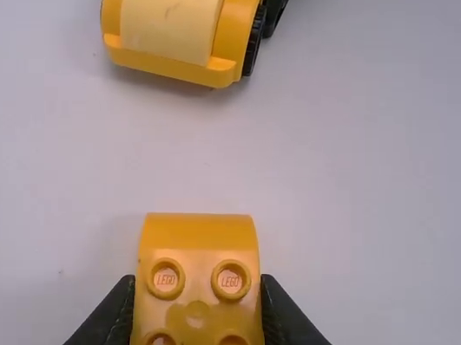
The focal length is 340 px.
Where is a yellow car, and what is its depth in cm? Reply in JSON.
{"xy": [189, 22], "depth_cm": 11.1}
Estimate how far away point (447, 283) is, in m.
0.105
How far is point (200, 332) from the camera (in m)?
0.079
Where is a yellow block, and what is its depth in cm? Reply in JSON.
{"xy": [197, 321], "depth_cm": 8.0}
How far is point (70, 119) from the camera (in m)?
0.134
